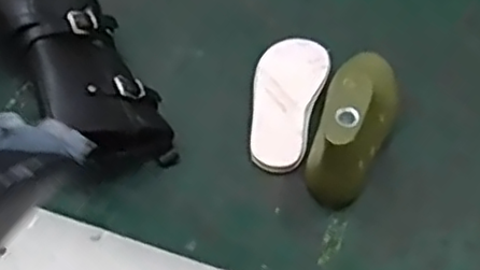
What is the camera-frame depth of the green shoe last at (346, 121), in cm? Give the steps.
Edges: (375, 53), (330, 207)
True size parallel to the image plane: about 11.9 cm
Size in pixels = sqrt((375 - 330)^2 + (207 - 53)^2) = 160 px
Focal length: about 710 px
Distance = focal length * true size / size in pixels = 710 * 11.9 / 160 = 52.8 cm
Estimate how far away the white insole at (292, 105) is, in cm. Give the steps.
Edges: (305, 38), (264, 171)
True size parallel to the image plane: about 11.2 cm
Size in pixels = sqrt((305 - 264)^2 + (171 - 38)^2) = 139 px
Distance = focal length * true size / size in pixels = 710 * 11.2 / 139 = 57.2 cm
